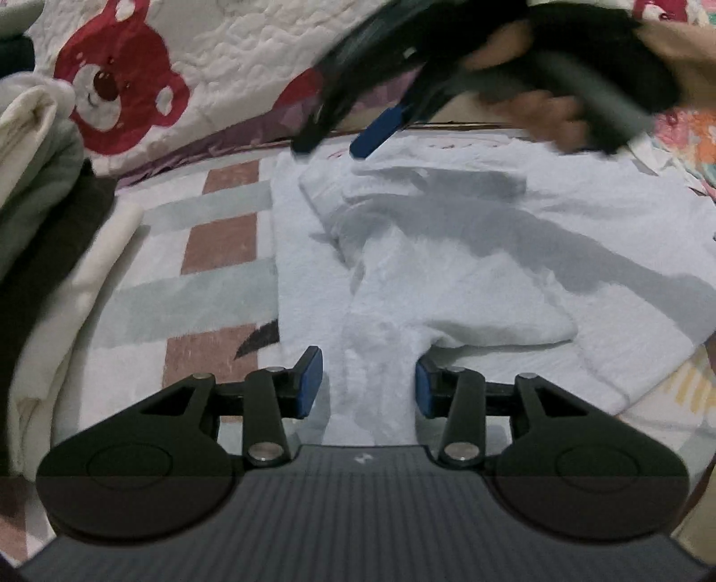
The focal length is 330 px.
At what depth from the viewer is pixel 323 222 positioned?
0.273m

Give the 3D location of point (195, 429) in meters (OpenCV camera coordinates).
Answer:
(-0.038, 0.034, 0.065)

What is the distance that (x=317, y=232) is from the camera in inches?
10.62

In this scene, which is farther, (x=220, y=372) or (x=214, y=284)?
(x=214, y=284)

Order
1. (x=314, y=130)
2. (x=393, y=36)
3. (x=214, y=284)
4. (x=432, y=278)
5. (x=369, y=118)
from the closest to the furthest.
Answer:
(x=393, y=36)
(x=314, y=130)
(x=432, y=278)
(x=214, y=284)
(x=369, y=118)

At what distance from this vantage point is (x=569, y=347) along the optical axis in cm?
18.9

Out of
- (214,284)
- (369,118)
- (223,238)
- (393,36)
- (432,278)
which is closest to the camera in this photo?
(393,36)

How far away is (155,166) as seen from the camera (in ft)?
1.327

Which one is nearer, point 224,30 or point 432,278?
point 432,278

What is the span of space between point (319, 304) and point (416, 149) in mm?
251

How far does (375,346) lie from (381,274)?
46 millimetres

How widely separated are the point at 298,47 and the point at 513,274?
37.4 cm

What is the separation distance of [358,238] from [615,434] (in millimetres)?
198

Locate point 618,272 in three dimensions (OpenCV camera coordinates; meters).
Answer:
(0.227, -0.008, 0.233)

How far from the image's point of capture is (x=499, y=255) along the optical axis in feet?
0.741

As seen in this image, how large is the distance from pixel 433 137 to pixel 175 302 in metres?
0.383

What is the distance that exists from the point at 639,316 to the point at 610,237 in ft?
0.348

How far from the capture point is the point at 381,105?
1.432 feet

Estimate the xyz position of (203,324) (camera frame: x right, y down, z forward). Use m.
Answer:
(-0.112, 0.030, 0.219)

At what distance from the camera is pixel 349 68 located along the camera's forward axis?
13.8cm

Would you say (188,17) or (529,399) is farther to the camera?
(188,17)

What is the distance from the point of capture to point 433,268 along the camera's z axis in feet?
0.677

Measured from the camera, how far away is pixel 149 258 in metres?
0.272
